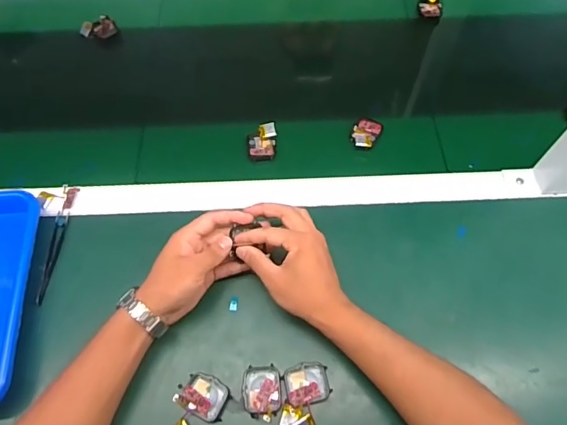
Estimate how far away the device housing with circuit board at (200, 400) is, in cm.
45.3
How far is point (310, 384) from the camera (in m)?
0.45
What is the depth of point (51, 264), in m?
0.53
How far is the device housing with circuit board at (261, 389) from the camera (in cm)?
45.5
